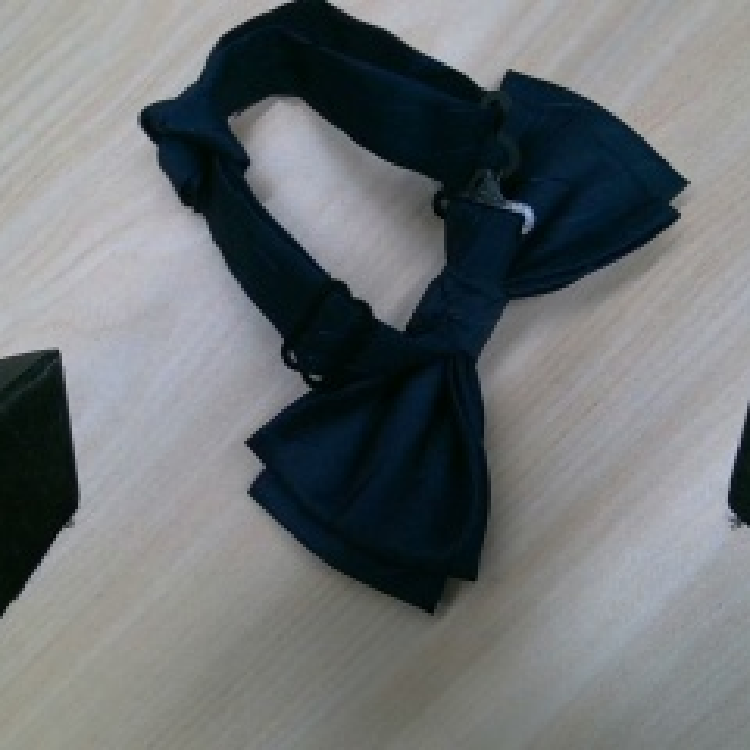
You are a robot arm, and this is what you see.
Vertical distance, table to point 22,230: 0.000 m
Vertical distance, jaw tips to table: 0.047 m
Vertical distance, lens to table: 0.158 m
